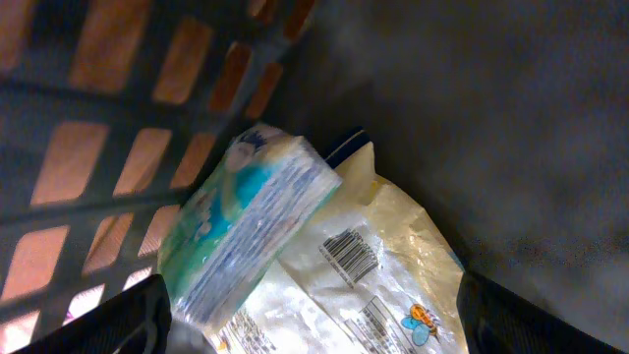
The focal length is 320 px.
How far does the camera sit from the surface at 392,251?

Approximately 5.4 inches.

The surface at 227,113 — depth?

Approximately 5.0 inches.

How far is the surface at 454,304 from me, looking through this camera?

Approximately 5.1 inches.

